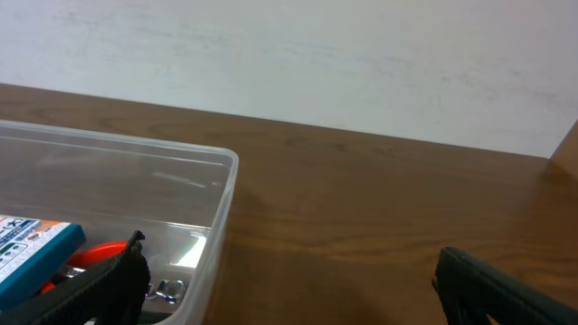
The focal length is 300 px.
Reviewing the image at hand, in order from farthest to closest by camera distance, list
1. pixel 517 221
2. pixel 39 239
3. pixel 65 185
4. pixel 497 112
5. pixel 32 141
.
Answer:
1. pixel 497 112
2. pixel 517 221
3. pixel 65 185
4. pixel 32 141
5. pixel 39 239

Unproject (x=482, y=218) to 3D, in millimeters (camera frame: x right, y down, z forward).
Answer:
(272, 79, 420)

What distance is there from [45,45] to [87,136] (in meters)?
0.434

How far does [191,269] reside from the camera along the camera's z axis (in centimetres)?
28.8

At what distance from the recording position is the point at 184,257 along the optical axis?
300 mm

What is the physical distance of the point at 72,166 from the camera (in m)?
0.301

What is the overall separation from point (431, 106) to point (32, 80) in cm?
79.6

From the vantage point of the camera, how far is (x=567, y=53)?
0.533 meters

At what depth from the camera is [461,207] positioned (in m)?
0.436

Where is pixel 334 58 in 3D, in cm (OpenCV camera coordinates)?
(8.3, -19.1, 55.4)

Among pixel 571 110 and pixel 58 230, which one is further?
pixel 571 110

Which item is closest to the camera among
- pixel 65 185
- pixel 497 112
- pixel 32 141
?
pixel 32 141

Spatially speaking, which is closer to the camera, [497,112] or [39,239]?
[39,239]

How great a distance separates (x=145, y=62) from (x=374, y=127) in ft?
1.524

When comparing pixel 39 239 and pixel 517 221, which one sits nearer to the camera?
pixel 39 239

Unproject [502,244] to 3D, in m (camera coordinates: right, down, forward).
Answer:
(0.269, 0.104, 0.377)

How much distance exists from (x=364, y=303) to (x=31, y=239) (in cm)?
28.8

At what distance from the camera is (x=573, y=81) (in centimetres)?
55.4

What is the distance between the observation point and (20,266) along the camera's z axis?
0.216m

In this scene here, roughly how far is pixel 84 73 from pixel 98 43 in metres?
0.074

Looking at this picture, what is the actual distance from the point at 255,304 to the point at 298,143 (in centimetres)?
32.5

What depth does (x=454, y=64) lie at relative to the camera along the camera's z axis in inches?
21.65

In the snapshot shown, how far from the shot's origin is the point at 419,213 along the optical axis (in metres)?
0.412
